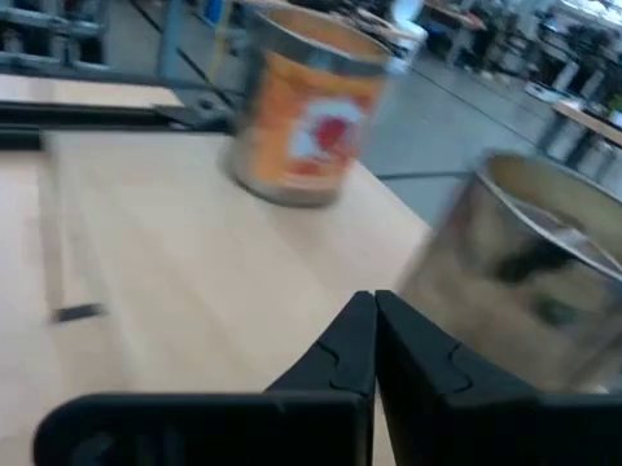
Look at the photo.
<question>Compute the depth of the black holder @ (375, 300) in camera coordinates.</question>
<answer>9.6 cm</answer>
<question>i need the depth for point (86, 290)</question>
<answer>33.4 cm</answer>
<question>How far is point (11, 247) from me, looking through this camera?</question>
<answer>34.6 cm</answer>
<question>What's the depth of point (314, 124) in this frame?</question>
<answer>21.1 cm</answer>
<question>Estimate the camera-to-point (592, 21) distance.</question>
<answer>447.2 cm</answer>
